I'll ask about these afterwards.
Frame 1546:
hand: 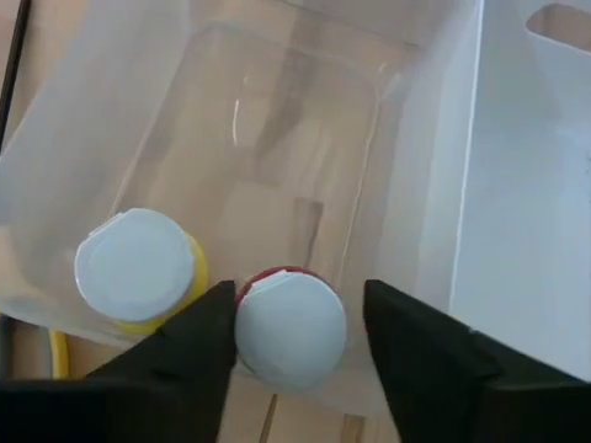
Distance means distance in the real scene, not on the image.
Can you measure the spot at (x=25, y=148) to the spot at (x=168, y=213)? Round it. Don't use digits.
Nine centimetres.

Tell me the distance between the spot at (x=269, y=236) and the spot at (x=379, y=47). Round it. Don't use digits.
Fourteen centimetres.

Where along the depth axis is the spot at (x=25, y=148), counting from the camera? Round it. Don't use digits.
Eleven centimetres.

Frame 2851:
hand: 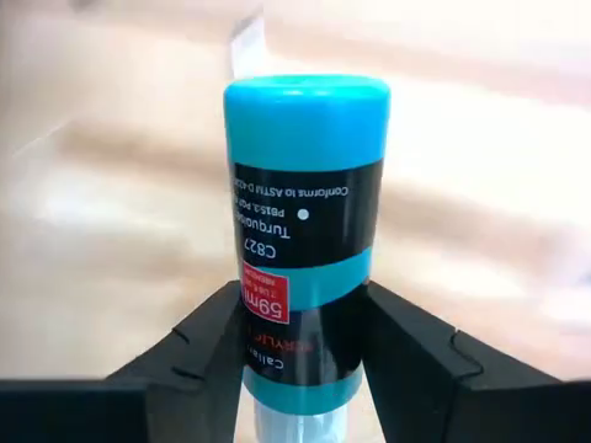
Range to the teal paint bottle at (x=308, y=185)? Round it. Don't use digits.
Eight centimetres.

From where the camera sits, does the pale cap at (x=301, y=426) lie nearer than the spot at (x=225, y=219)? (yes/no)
Yes.

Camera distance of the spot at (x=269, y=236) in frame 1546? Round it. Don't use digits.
Twenty-one centimetres.

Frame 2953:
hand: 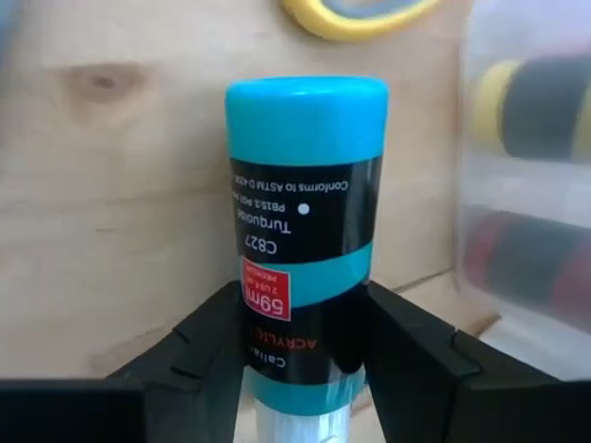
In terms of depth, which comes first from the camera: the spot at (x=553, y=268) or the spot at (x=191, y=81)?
The spot at (x=191, y=81).

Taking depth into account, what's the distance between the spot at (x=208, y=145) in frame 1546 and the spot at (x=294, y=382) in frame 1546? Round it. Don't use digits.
Fifteen centimetres.

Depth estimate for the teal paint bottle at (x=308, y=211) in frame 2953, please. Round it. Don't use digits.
Eight centimetres.

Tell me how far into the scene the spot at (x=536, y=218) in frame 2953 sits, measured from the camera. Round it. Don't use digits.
Fourteen centimetres.

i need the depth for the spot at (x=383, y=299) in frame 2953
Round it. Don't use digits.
Nine centimetres.

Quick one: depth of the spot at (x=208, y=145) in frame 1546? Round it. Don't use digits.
Twenty-one centimetres.

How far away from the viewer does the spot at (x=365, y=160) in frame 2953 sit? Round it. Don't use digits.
Eight centimetres.

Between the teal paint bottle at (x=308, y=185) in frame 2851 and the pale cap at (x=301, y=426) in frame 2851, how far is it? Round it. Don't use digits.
Six centimetres.

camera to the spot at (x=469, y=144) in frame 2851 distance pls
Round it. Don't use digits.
Nineteen centimetres.

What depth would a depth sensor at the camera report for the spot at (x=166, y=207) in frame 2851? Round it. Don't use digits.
Nineteen centimetres.

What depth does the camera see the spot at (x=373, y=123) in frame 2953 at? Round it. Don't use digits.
Eight centimetres.

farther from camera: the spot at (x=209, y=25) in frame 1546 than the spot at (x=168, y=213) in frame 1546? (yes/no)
Yes.

